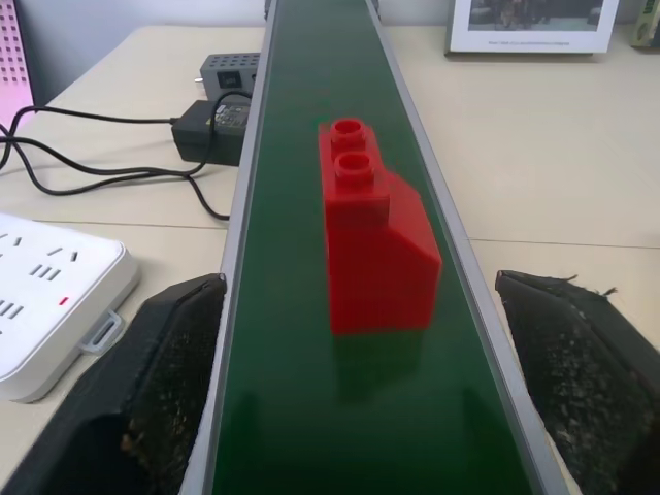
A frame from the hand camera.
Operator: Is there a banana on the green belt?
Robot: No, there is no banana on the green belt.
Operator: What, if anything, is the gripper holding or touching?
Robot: The gripper does not appear to be holding or touching anything.
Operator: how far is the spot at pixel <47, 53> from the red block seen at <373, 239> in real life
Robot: They're about 784 millimeters apart.
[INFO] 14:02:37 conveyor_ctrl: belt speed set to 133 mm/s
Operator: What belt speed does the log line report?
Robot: The log line reports a belt speed of 133 mm/s.
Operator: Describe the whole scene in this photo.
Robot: A red toy block with two round studs on top sits on a long green conveyor-like strip with grey edges. The strip runs across a pale tabletop, with a white power strip, black cables and a black power adapter to the left. A white-framed picture stands at the back right, and two dark gripper fingers show at the lower sides.
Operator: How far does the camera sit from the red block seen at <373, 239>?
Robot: Its depth is about 104 millimeters.
